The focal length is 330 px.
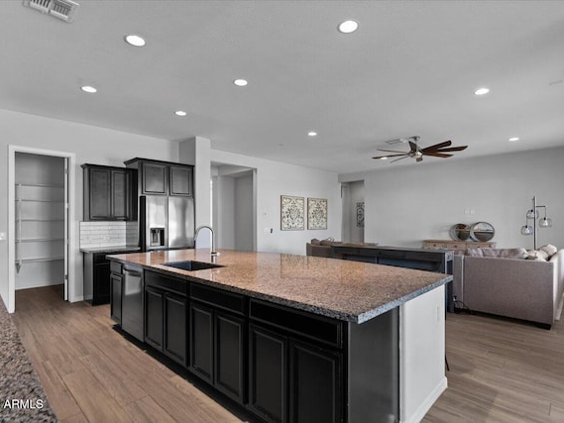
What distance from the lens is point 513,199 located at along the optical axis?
7144 millimetres

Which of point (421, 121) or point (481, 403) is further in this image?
point (421, 121)

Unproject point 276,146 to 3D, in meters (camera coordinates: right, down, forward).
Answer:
(-0.12, -1.33, 6.62)

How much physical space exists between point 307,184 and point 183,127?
4.74 m

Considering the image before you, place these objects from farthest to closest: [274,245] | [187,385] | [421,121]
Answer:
[274,245] > [421,121] > [187,385]

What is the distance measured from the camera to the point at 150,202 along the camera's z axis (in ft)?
17.0

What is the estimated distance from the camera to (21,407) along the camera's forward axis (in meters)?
0.64

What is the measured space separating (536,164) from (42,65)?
8589 mm

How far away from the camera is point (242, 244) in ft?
29.9

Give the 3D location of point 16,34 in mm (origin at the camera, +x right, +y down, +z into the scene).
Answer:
(-2130, -1423, 2658)

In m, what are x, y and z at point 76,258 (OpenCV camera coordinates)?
(-3.16, 0.72, 5.09)

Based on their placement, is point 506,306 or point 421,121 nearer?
point 506,306

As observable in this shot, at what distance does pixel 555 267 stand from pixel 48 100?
650 cm

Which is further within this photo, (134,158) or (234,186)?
(234,186)

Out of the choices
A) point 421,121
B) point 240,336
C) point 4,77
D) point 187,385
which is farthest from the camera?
point 421,121

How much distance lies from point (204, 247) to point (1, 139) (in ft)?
10.5

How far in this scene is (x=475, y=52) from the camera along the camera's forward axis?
2.83 meters

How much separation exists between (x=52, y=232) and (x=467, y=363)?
7.00m

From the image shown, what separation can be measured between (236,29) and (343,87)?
151 centimetres

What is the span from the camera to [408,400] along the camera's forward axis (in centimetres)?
197

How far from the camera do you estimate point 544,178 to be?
675 centimetres

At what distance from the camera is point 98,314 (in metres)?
4.40

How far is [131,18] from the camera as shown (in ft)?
8.01
